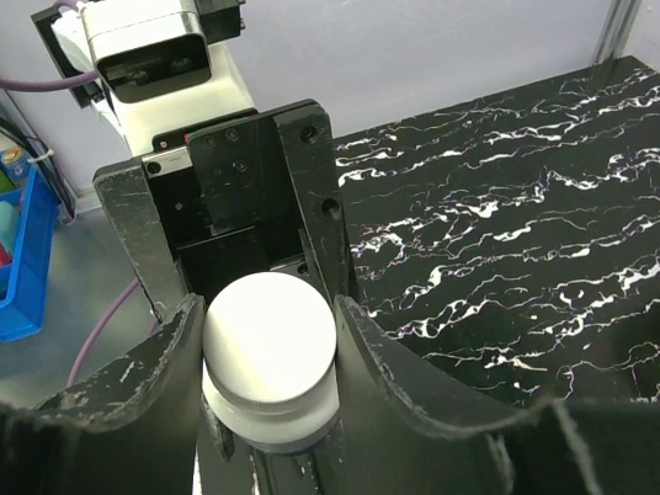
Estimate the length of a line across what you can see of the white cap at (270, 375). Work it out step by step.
Actual size ≈ 5.2 cm
Edges: (270, 272), (270, 445)
Size in the image = 445 - 272 = 173 px
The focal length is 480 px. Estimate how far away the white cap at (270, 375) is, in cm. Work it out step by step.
Distance = focal length · actual size / size in the image = 480 · 5.2 / 173 = 14.4 cm
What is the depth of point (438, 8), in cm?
77.6
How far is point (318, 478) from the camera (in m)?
0.492
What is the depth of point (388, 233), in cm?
66.7
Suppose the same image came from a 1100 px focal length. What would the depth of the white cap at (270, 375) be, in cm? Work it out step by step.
Distance = focal length · actual size / size in the image = 1100 · 5.2 / 173 = 33.1 cm
